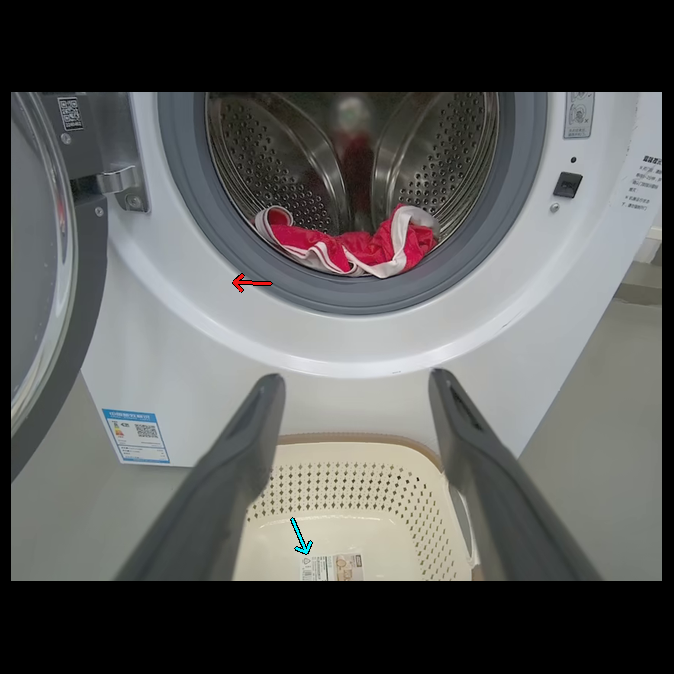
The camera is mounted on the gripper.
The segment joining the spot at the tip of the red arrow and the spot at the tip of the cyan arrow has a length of 34.2 cm.
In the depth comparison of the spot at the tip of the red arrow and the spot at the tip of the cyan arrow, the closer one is the spot at the tip of the red arrow.
